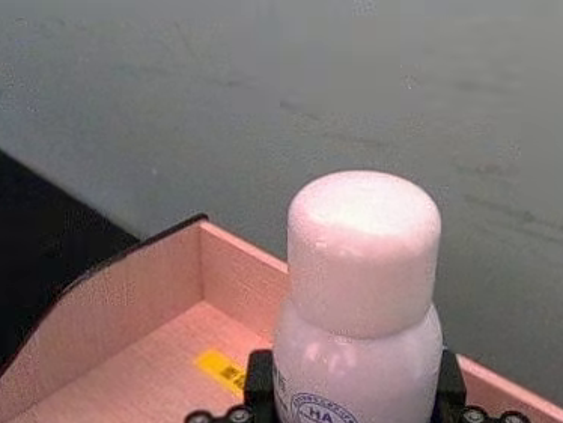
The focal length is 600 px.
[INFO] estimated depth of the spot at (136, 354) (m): 0.319
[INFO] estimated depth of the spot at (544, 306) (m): 0.301
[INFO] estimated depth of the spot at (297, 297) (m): 0.132
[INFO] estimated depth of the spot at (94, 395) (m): 0.296
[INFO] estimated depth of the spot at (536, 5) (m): 0.245
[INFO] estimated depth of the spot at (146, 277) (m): 0.316
